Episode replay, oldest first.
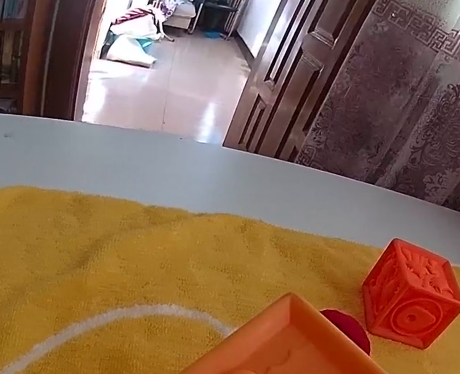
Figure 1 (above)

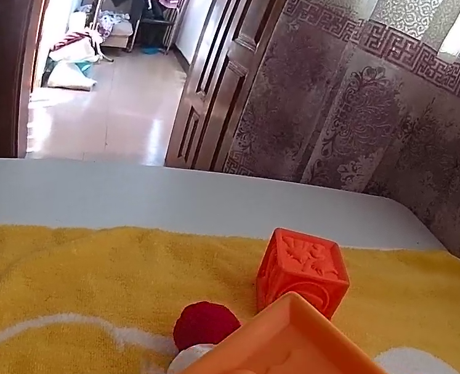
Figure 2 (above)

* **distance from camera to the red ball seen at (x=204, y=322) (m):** 0.21
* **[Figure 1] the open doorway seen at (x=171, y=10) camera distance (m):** 3.63
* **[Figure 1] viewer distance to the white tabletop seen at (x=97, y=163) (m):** 0.33
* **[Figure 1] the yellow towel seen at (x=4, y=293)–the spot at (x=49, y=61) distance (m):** 1.44
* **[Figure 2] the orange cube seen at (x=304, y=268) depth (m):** 0.26
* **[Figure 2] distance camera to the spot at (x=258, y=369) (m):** 0.09
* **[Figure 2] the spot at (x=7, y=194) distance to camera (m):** 0.33
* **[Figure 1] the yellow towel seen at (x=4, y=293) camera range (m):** 0.18
